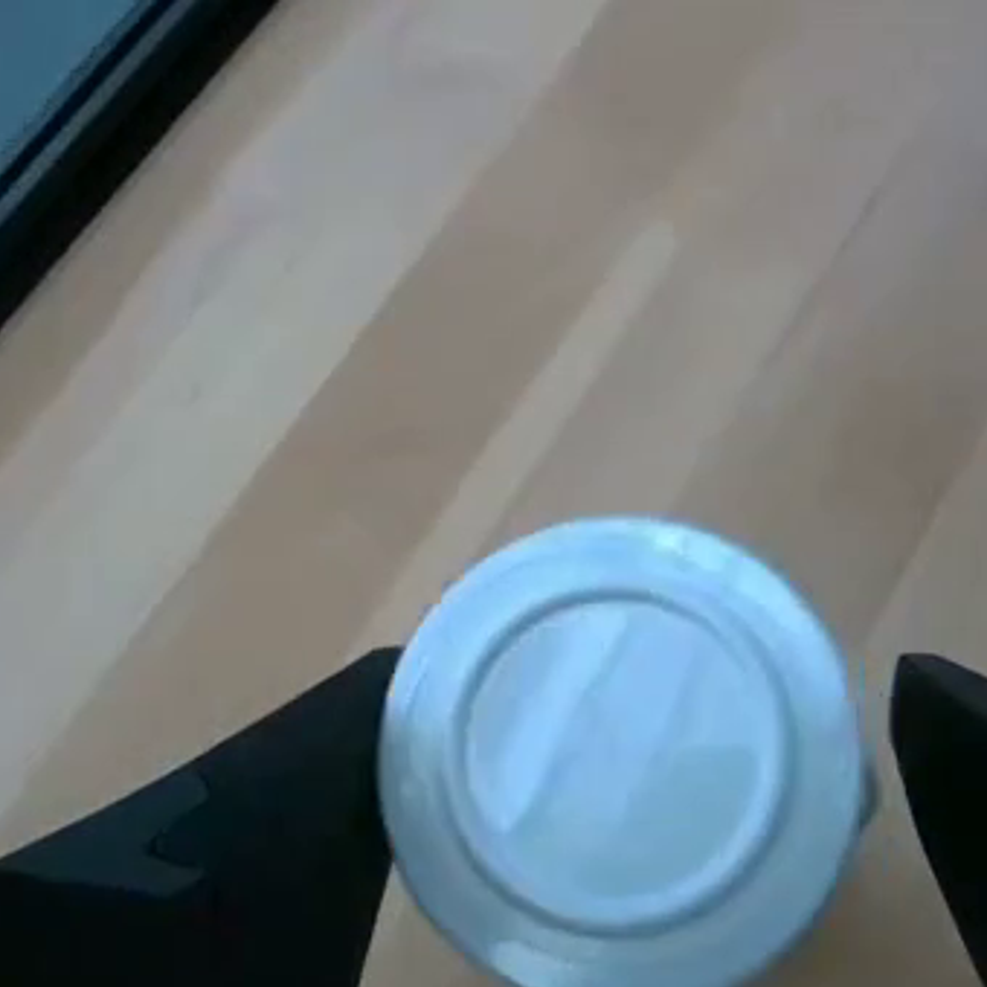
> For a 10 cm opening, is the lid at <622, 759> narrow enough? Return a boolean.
True
